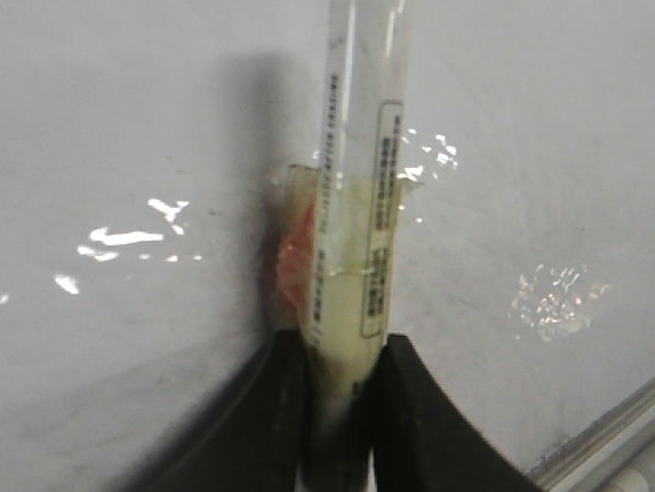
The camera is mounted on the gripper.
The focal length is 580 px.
**Find out if the point at (248, 8) is farther than 26 cm from the camera
Yes or no?**
No

**Find out if the point at (365, 179) is farther than 5 cm from the camera
Yes or no?**
Yes

**Find out if the point at (265, 40) is farther than 20 cm from the camera
Yes or no?**
No

**Find out if the point at (314, 224) is farther than 30 cm from the camera
Yes or no?**
No

**Find out if the point at (121, 130) is farther than 24 cm from the camera
Yes or no?**
No

**Find out if the point at (562, 61) is farther than 40 cm from the camera
Yes or no?**
No

